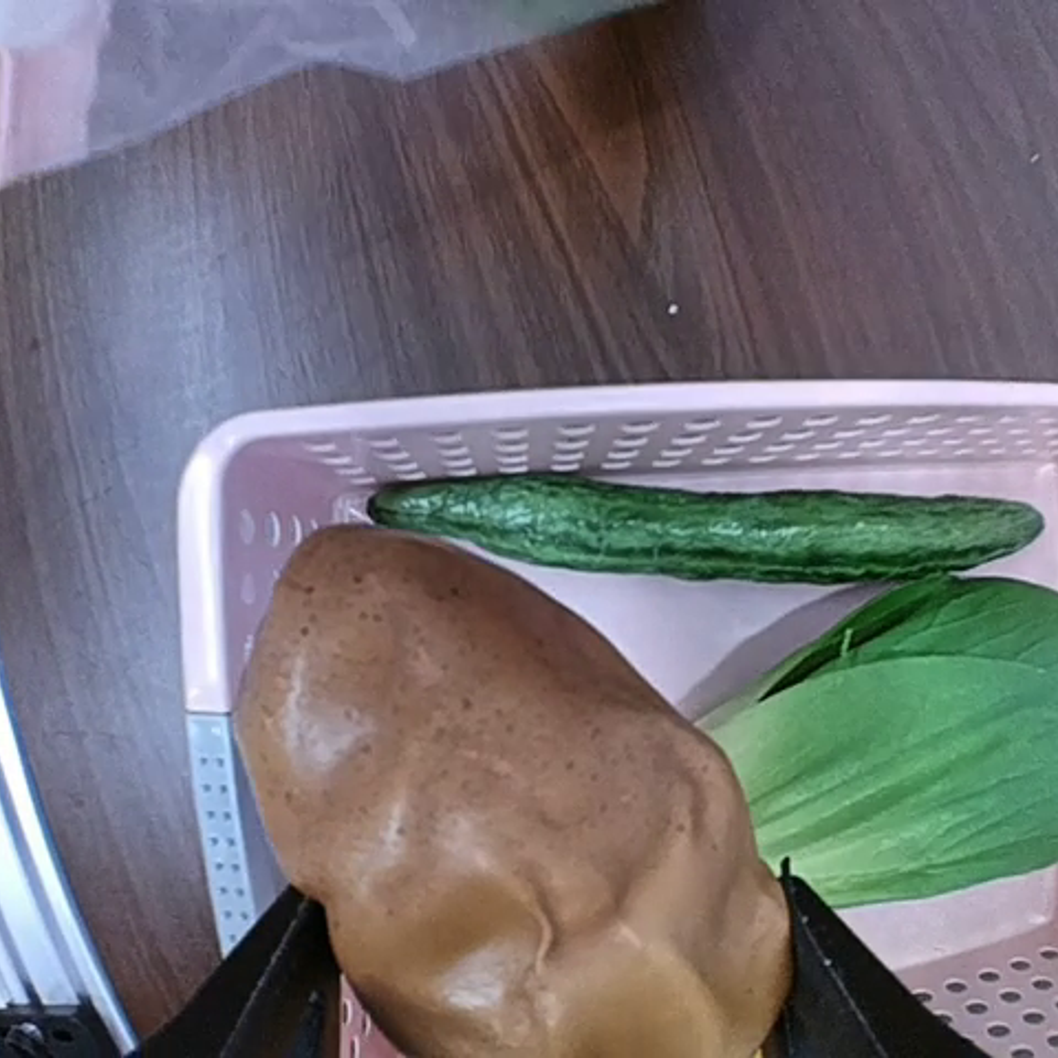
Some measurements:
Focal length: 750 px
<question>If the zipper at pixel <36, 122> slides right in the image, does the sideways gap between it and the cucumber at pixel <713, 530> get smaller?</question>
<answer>yes</answer>
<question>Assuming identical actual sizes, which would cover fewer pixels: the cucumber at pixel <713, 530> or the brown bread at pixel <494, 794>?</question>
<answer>the cucumber</answer>
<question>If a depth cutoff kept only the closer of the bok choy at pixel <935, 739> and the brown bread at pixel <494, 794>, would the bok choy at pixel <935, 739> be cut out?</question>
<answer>yes</answer>
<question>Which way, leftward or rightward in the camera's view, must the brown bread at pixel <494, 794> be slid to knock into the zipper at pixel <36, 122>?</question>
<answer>leftward</answer>
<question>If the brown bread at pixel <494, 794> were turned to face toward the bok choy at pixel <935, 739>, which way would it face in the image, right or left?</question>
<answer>right</answer>
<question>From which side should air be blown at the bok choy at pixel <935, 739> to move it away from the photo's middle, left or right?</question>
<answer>left</answer>
